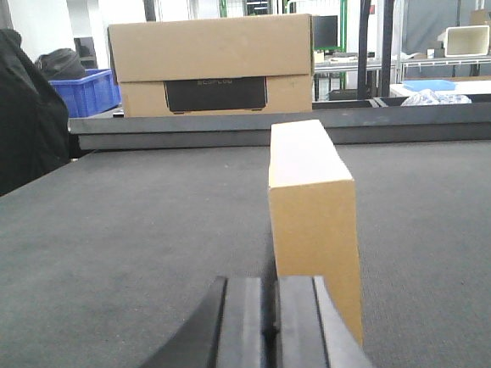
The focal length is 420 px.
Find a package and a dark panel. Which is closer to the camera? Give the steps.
Package: pixel (313, 213), depth ≈ 24.5 cm
Dark panel: pixel (215, 95), depth ≈ 100.5 cm
Compare the depths: 24.5 < 100.5
Closer to the camera: package
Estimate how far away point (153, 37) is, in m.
0.971
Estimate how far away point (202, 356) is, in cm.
8.3
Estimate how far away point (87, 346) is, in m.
0.365
